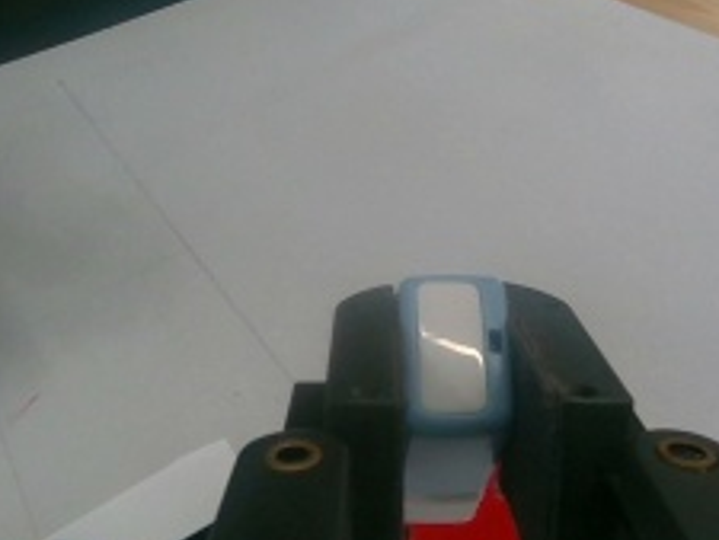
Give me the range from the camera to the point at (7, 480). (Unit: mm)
About 226 millimetres
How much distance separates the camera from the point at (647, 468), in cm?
About 6.6 centimetres
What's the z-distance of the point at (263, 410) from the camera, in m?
About 0.233 metres
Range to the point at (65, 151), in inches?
About 14.5 inches
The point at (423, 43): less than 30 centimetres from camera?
No
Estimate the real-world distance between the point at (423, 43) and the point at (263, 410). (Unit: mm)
About 259 millimetres
